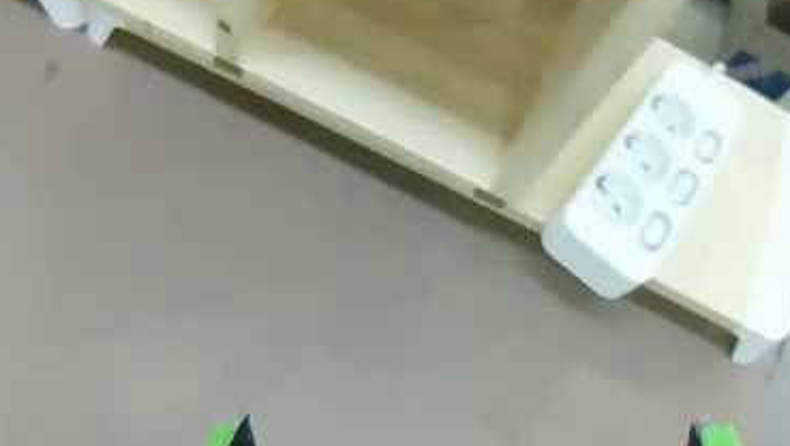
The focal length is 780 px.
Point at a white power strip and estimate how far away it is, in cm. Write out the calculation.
Location: (617, 230)
Endpoints: (610, 146), (697, 212)
Size in pixels = sqrt((697 - 610)^2 + (212 - 146)^2) = 109 px
Actual size ≈ 7.2 cm
Distance from the camera = focal length * actual size / size in pixels = 780 * 7.2 / 109 = 51.5 cm
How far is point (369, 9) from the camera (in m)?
0.516
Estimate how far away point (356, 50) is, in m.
0.503
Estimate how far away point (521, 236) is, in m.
0.562
